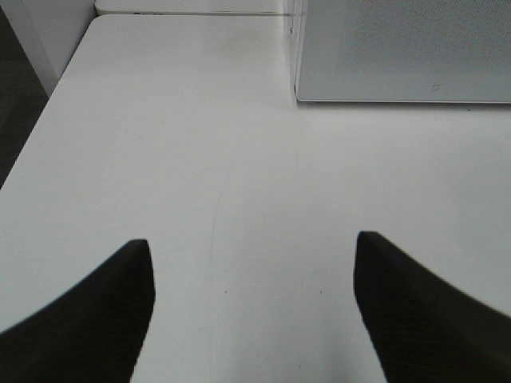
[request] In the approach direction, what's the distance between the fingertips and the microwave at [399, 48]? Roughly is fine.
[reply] 37 cm.
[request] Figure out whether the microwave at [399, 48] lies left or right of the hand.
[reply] Right.
